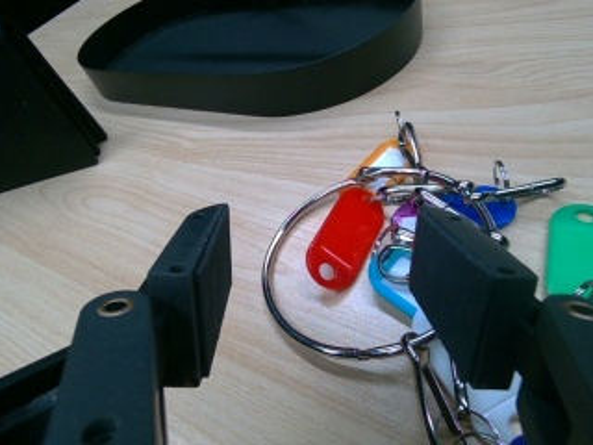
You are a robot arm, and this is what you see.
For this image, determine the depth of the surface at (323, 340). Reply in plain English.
The depth of the surface at (323, 340) is 14.5 cm.
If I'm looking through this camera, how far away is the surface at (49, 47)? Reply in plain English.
Along the camera's viewing axis, the surface at (49, 47) is 47.5 cm out.
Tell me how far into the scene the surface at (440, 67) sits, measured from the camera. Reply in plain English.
The depth of the surface at (440, 67) is 23.5 cm.
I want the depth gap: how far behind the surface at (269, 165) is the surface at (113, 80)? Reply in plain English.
Along the optical axis, the surface at (113, 80) is offset behind the surface at (269, 165) by 8.4 cm.
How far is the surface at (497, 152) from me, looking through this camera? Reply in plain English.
From the lens, the surface at (497, 152) is about 18.1 cm away.
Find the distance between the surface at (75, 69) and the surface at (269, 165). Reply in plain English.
Measured in 3D, the distance from the surface at (75, 69) to the surface at (269, 165) is 30.7 cm.
